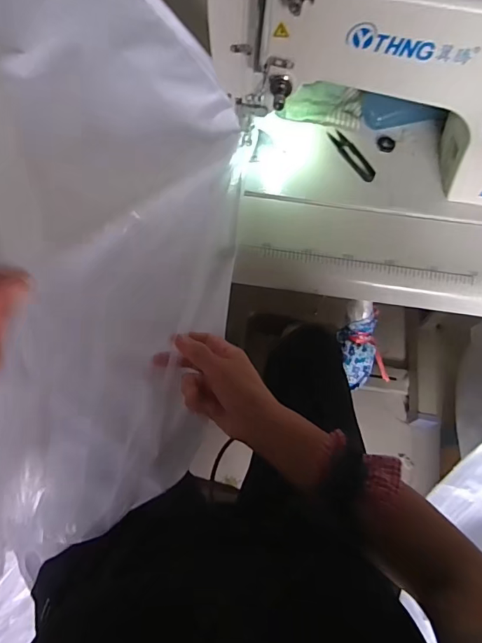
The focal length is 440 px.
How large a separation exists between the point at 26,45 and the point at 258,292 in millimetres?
815

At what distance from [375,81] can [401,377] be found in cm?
95.2

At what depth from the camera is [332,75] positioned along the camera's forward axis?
480 millimetres

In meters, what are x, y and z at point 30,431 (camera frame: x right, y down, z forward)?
(-0.217, 0.113, 0.448)

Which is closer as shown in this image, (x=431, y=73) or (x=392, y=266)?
(x=431, y=73)

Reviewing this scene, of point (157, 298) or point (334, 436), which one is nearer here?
point (334, 436)

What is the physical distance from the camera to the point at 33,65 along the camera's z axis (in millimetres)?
498

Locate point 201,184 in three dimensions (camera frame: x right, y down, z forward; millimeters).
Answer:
(-50, -171, 561)

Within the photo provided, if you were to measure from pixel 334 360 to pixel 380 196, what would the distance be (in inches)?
10.41

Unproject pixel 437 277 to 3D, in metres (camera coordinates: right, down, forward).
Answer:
(0.245, -0.054, 0.554)

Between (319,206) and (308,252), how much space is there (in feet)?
0.22

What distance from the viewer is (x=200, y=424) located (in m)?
0.54

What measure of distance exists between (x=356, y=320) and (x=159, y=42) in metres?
0.49

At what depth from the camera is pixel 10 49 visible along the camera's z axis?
0.50 m

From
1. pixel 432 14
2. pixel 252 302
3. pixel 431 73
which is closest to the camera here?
pixel 432 14

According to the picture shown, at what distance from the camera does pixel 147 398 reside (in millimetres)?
484

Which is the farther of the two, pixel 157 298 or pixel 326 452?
pixel 157 298

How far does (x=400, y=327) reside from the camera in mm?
1396

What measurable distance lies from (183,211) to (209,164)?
0.260 feet

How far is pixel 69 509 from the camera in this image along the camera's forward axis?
0.45m

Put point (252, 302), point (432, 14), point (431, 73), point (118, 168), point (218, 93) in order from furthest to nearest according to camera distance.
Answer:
point (252, 302), point (218, 93), point (118, 168), point (431, 73), point (432, 14)

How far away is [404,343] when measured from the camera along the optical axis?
1350mm

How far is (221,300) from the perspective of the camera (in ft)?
1.74
